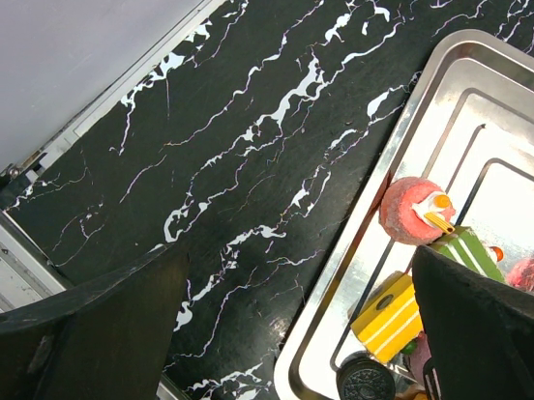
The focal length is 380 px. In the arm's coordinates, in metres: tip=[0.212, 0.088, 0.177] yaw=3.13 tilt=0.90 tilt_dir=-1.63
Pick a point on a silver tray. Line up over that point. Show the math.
Silver tray: at (495, 126)
Spot straight below the gripper: (288, 233)
Offset right in the picture: about 0.175 m
Offset up in the picture: about 0.091 m
Picture right, in the arm's axes = (cos(yaw), sin(yaw)) = (cos(3.13), sin(3.13)) = (-1.000, 0.012)
Picture up, in the arm's axes = (-sin(yaw), cos(yaw)) = (-0.012, -1.000)
Move = offset right * picture right + offset up * picture up = 0.175 * (-1.000, 0.012) + 0.091 * (-0.012, -1.000) = (-0.176, -0.089) m
Goal = tip + move = (0.212, 0.088) + (-0.176, -0.089) = (0.036, -0.001) m
Distance to move = sqrt((-0.176)^2 + (-0.089)^2) = 0.197 m
Lined up to begin with (within 0.02 m)? 0.197 >= 0.02, so no
